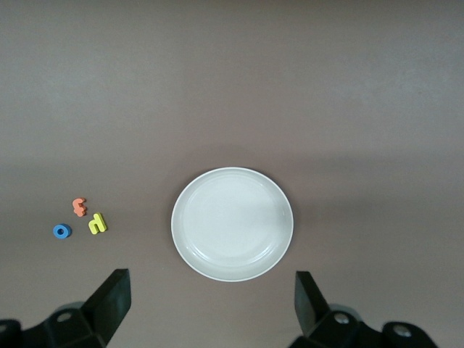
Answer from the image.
[request] How far am I from the empty beige plate at column 233, row 223, measured at the fingertips? A rough figure will do.
[reply] Approximately 31 cm.
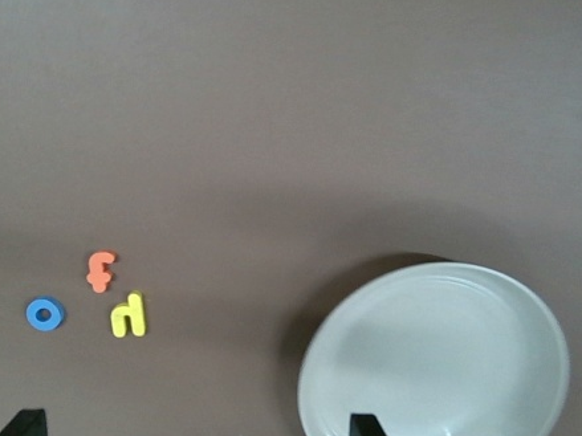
[request] How far am I from the beige plate at column 432, row 377, measured at the fingertips? A rough figure will do.
[reply] Approximately 28 cm.
